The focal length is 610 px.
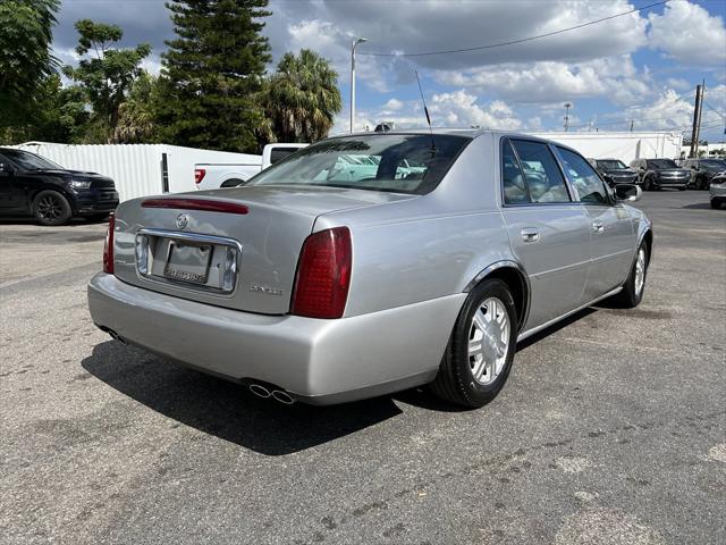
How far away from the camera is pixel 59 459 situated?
2.76m

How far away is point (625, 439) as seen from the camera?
303cm

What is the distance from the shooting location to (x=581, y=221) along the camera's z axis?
432 centimetres

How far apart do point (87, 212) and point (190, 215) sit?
11493 millimetres

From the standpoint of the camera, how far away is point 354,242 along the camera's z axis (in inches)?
101

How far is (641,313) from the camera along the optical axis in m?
5.66

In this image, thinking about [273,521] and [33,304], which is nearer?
[273,521]

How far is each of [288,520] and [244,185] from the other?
7.29 ft

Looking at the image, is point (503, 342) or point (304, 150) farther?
point (304, 150)

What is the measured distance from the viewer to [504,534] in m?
2.27

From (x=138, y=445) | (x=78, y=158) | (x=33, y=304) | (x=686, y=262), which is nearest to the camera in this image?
(x=138, y=445)

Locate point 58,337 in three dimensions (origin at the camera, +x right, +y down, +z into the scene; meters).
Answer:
(-2.30, 0.49, 4.61)

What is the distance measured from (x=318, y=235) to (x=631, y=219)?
384 centimetres

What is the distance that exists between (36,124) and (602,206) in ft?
63.8

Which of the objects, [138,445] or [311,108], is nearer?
[138,445]

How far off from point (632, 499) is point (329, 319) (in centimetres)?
144

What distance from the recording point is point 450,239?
2973mm

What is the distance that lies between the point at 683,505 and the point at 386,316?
4.65ft

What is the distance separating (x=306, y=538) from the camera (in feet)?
7.26

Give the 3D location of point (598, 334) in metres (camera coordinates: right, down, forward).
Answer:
(1.90, 0.50, 4.94)

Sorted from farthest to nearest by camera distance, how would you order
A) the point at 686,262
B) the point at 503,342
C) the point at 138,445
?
the point at 686,262, the point at 503,342, the point at 138,445

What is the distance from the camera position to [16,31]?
14.8 meters

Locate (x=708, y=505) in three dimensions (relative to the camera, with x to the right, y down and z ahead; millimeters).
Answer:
(1392, 939, 2467)
